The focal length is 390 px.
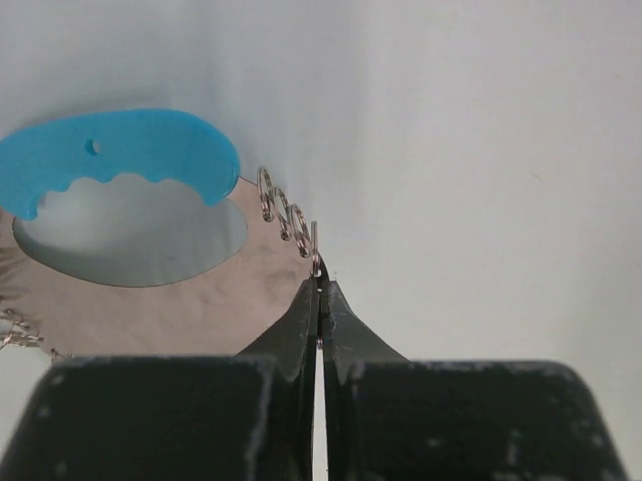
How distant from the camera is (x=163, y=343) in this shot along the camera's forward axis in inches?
8.01

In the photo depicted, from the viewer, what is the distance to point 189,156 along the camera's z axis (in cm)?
16.5

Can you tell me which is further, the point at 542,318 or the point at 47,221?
the point at 542,318

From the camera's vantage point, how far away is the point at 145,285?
0.639 ft

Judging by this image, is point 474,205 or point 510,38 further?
point 474,205

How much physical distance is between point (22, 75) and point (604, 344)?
334 millimetres

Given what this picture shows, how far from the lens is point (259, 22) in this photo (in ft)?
0.508

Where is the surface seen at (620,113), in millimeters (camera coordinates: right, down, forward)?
(141, -62, 184)

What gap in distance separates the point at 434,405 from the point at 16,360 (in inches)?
9.80

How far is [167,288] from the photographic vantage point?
0.642 ft

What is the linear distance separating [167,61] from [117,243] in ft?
0.282

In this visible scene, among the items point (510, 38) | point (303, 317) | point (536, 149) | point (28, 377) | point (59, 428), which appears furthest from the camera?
point (28, 377)

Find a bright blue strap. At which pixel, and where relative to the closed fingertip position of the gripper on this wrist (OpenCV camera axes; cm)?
[120, 155], offset (-8.4, -5.5, 1.4)

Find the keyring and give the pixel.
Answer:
(286, 215)

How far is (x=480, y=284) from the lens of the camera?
0.705 ft

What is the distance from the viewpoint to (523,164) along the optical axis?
0.190 m

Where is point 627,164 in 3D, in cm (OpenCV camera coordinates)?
(15.3, -4.0, 19.5)

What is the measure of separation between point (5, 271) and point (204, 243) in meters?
0.092

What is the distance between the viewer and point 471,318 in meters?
0.224
